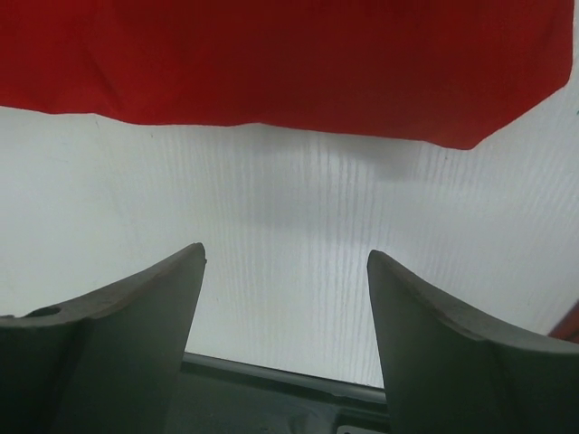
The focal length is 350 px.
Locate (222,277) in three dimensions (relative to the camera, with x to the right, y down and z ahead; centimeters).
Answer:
(-4.8, 3.2, 24.6)

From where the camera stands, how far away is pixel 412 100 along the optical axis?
0.156m

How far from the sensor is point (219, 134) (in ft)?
0.625

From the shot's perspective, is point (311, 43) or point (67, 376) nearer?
point (67, 376)

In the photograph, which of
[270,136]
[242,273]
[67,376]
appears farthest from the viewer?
[242,273]

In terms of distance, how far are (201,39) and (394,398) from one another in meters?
0.172

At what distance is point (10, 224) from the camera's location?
0.849 feet

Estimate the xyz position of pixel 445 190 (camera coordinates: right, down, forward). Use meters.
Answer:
(0.084, -0.023, 0.183)

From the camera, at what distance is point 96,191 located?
227 millimetres

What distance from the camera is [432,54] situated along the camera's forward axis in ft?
0.477

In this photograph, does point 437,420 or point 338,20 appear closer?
point 437,420

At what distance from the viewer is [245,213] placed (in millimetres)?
215

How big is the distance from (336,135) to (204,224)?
0.103m

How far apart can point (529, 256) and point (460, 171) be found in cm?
6.7

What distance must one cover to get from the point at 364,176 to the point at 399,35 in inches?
2.76

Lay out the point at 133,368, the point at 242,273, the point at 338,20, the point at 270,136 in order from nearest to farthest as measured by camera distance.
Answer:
the point at 133,368
the point at 338,20
the point at 270,136
the point at 242,273

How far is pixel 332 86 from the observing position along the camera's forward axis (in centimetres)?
15.9

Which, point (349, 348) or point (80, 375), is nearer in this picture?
point (80, 375)

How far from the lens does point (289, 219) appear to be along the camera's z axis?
211mm

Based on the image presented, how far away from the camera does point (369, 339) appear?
254 millimetres

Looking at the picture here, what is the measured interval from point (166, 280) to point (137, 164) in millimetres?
129

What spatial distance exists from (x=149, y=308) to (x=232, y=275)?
0.147 m

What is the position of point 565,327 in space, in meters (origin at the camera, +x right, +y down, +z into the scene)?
(0.164, 0.056, 0.199)
